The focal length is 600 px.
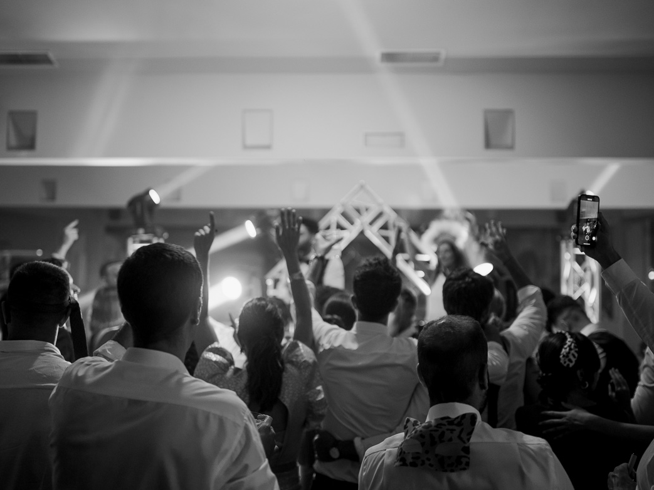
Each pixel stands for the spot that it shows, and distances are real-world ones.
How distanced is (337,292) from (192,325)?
185cm

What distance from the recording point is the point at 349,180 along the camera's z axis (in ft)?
19.5

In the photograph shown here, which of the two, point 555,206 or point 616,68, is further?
point 555,206

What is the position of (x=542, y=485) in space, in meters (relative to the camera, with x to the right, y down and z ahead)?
(0.41, 0.46, 1.14)

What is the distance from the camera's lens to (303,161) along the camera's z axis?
407cm

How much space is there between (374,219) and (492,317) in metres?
3.16

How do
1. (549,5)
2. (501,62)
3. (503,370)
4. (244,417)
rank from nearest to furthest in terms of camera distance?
1. (244,417)
2. (503,370)
3. (549,5)
4. (501,62)

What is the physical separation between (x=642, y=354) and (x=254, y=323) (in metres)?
2.48

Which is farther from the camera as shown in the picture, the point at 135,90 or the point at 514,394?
the point at 135,90

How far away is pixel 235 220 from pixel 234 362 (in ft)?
14.0

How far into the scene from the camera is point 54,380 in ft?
4.67

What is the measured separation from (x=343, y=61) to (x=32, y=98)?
2148mm

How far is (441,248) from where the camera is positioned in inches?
141

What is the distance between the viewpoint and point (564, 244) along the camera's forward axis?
6240mm

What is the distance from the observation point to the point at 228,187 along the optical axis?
602cm

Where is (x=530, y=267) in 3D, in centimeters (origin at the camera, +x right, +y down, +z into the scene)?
(216, 24, 638)

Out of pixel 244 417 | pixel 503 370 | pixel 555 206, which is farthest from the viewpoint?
pixel 555 206

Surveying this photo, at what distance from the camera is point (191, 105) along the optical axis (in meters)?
4.05

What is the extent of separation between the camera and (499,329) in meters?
2.50

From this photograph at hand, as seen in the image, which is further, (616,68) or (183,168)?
(183,168)

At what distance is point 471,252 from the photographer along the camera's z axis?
5.66 m

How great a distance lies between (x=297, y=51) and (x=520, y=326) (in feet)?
7.79

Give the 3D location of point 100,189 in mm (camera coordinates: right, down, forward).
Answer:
(-2252, -552, 5912)
